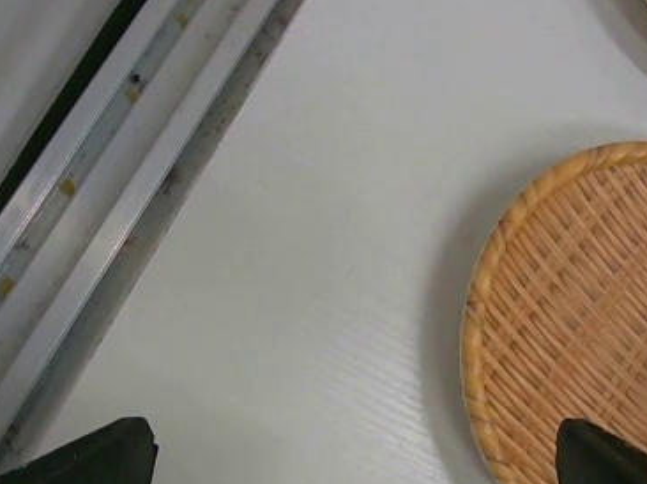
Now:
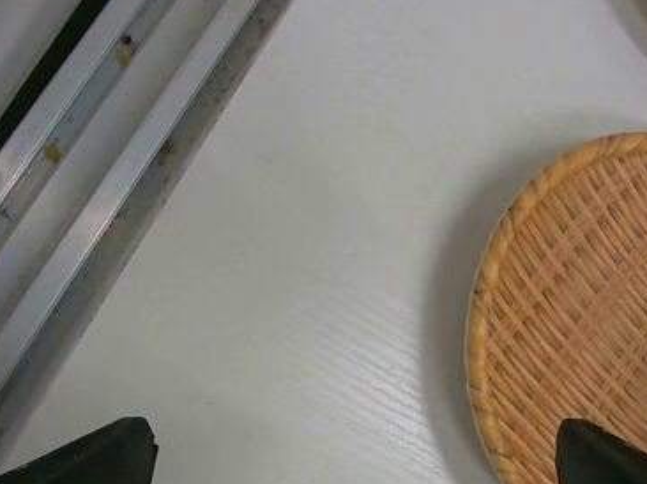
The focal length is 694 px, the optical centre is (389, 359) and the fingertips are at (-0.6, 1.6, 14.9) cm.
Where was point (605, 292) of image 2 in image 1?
[602, 299]
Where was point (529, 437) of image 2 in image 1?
[528, 444]
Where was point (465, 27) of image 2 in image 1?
[455, 48]
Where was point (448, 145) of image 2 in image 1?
[439, 162]
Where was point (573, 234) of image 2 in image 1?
[567, 243]
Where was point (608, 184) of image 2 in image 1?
[601, 193]
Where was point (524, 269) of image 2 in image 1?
[517, 279]
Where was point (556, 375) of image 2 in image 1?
[554, 382]
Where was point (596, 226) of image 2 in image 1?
[590, 235]
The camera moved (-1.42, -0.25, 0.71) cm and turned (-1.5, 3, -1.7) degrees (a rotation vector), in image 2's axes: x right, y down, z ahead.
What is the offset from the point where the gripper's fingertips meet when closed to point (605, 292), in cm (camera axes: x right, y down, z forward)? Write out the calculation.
Same point in image 1: (602, 299)
Lens distortion: small
Without the rotation = (602, 299) rotated by (1.5, -3, 1.7) degrees = (565, 287)
Disparity in x = 565 - 605 = -40 px
Pixels from centre = 565 - 389 = 176 px
Depth = (focal length * move right - pixels from centre * move ahead) / disparity = (694 * (-1.42) - 176 * 0.71) / (-40) = (-985.48 - 124.96) / (-40) = -1110.44 / (-40) = 27.8 cm
Right of the camera = (x - centre x) * depth / focal length = (605 - 389) * 27.8 / 694 = 8.7 cm
Down from the camera = (y - centre y) * depth / focal length = (292 - 359) * 27.8 / 694 = -2.7 cm
Offset = (right, down, depth) - fingertips = (8.7, -2.7, 27.8) - (-0.6, 1.6, 14.9) = (9.3, -4.3, 12.9) cm
Would closing now pinch that exact spot? no
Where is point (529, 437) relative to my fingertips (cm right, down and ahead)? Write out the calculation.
Same point in image 1: (528, 444)
Lens distortion: small
Without the rotation = (528, 444) rotated by (1.5, -3, 1.7) degrees = (488, 428)
Disparity in x = 488 - 529 = -41 px
Pixels from centre = 488 - 389 = 99 px
Depth = (focal length * move right - pixels from centre * move ahead) / disparity = (694 * (-1.42) - 99 * 0.71) / (-41) = (-985.48 - 70.29) / (-41) = -1055.77 / (-41) = 25.8 cm
Right of the camera = (x - centre x) * depth / focal length = (529 - 389) * 25.8 / 694 = 5.2 cm
Down from the camera = (y - centre y) * depth / focal length = (437 - 359) * 25.8 / 694 = 2.9 cm
Offset = (right, down, depth) - fingertips = (5.2, 2.9, 25.8) - (-0.6, 1.6, 14.9) = (5.8, 1.3, 10.9) cm
Would closing now pinch that exact spot? no
